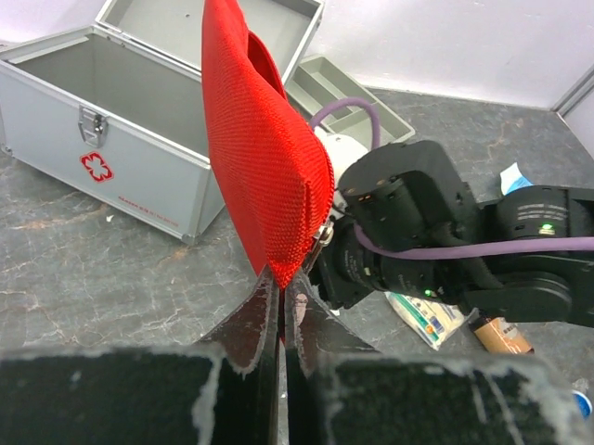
In this picture, how far from the camera is the point at (172, 156)?
About 0.380 m.
How much further from the camera does the point at (214, 80) appear to be than the point at (281, 317)?
About 0.042 m.
From the camera's point of view, is the point at (459, 222) or the point at (578, 369) farther away?
The point at (578, 369).
How far away does the point at (223, 39) sit from the point where this was shot?
About 0.148 m.
What distance separates the point at (539, 235) from the camera?
About 0.237 m.
Please estimate how far the point at (172, 156) lies from the point at (578, 369).
About 0.571 m.
